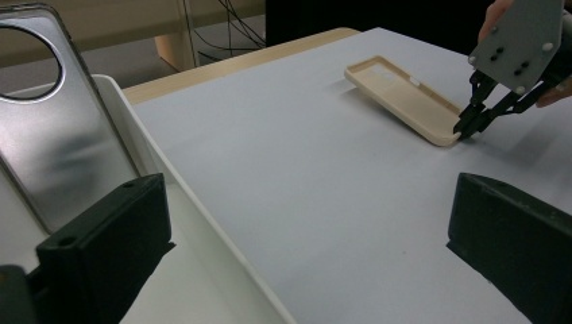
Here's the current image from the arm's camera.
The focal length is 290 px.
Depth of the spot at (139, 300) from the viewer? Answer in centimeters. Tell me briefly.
Close to 20.1 centimeters.
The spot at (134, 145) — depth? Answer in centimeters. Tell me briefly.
Looks like 26.5 centimeters.
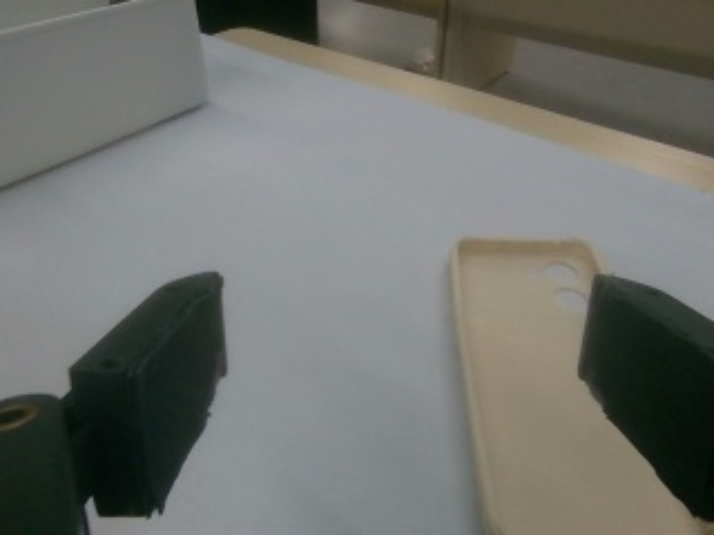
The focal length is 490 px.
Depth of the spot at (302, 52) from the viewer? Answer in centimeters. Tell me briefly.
Close to 59.3 centimeters.
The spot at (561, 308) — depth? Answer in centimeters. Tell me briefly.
Looks like 24.4 centimeters.
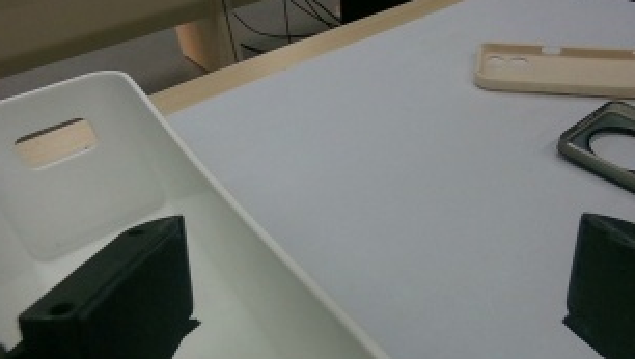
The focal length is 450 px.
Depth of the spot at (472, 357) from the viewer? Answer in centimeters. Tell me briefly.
Close to 20.4 centimeters.
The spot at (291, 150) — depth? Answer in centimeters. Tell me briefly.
Looks like 35.5 centimeters.
